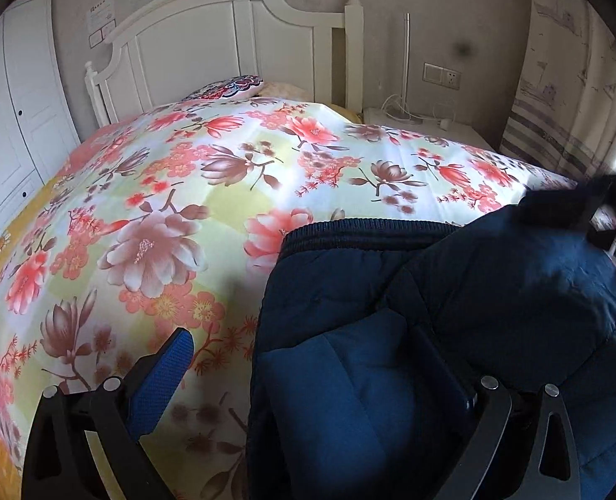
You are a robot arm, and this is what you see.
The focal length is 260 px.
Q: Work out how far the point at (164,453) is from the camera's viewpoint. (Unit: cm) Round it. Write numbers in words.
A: Ten centimetres
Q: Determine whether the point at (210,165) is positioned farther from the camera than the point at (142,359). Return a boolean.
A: True
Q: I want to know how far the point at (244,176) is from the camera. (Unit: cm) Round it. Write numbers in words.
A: Twenty-four centimetres
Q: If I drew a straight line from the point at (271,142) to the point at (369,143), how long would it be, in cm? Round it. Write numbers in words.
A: Fifteen centimetres
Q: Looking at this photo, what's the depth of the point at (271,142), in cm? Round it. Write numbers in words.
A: Twenty-nine centimetres
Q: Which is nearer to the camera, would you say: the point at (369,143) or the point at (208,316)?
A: The point at (208,316)
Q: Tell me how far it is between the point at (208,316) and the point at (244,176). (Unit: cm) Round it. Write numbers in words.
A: Fourteen centimetres
